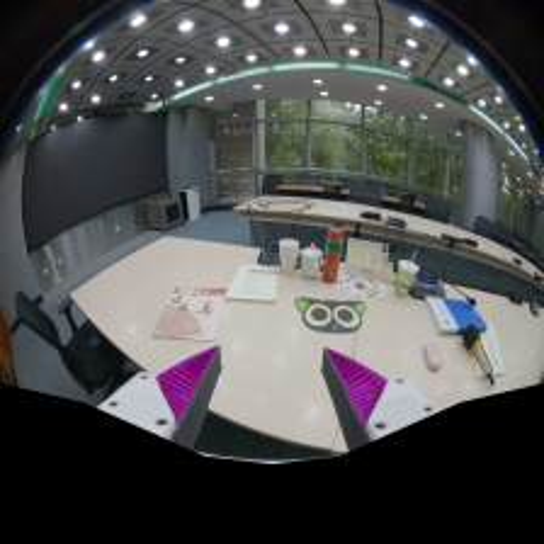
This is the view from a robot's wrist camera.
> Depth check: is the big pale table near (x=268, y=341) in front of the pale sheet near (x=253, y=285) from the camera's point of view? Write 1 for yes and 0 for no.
1
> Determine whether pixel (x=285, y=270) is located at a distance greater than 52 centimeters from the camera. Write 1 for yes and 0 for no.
1
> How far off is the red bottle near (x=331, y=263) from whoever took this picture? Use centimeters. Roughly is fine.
About 81 centimeters from the camera.
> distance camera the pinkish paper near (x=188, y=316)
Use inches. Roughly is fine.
Looks like 26 inches.
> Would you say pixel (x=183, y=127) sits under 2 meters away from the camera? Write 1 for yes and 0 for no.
0
